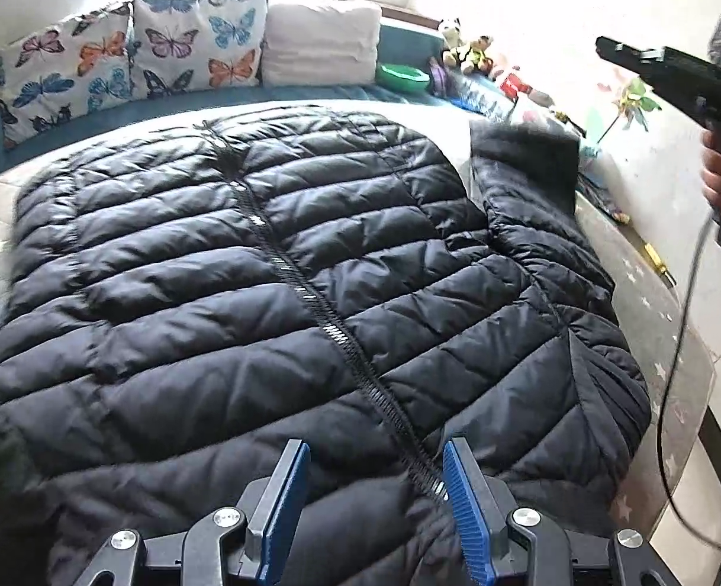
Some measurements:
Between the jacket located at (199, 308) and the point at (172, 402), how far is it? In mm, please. 64 mm
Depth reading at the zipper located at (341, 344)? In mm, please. 218 mm
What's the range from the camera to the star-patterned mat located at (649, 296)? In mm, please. 430 mm
